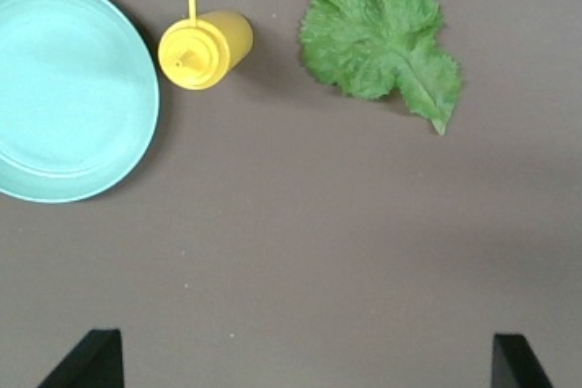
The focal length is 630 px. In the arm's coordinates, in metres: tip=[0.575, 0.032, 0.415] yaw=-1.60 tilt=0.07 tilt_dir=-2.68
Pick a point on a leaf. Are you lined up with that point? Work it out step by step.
Leaf: pixel (370, 26)
Where the gripper would land: (323, 105)
Offset right in the image ≈ 0.042 m
Offset up in the image ≈ 0.070 m
Image right, in the arm's axes = (cos(yaw), sin(yaw)) = (cos(-1.60), sin(-1.60)) = (-0.029, -1.000)
Image up, in the arm's axes = (-sin(yaw), cos(yaw)) = (1.000, -0.029)
Move = offset right * image right + offset up * image up = 0.042 * (-0.029, -1.000) + 0.070 * (1.000, -0.029) = (0.069, -0.044) m
Goal = tip + move = (0.575, 0.032) + (0.069, -0.044) = (0.644, -0.012) m
Length of the move = sqrt(0.069^2 + (-0.044)^2) = 0.082 m
Lined up (within 0.02 m)? 0.082 >= 0.02, so no
